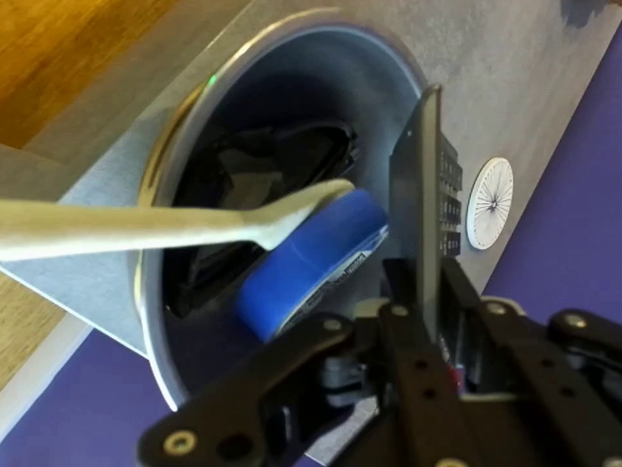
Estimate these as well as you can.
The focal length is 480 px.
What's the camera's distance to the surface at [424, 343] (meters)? Roughly 0.104 m.
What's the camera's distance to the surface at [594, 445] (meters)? Roughly 0.071 m.
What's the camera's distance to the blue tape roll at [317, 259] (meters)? Roughly 0.207 m.
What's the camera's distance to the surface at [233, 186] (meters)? Roughly 0.257 m.
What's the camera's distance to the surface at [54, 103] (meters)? Roughly 0.873 m.
